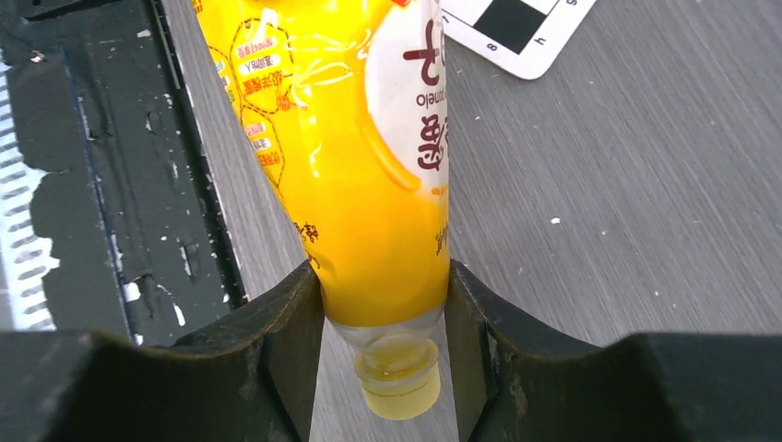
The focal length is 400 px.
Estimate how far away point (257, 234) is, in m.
0.246
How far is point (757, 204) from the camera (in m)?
0.238
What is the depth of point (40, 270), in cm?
24.3
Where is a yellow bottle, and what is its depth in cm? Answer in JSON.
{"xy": [329, 64], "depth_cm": 9.0}
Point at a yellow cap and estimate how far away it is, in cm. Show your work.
Location: (397, 367)
Opposite edges: (360, 384), (438, 369)
Span in pixels = √((438 − 360)² + (384 − 369)²) = 79 px
True span ≈ 2.7 cm
Depth = focal length × true span ÷ span in pixels = 400 × 2.7 ÷ 79 = 13.7 cm
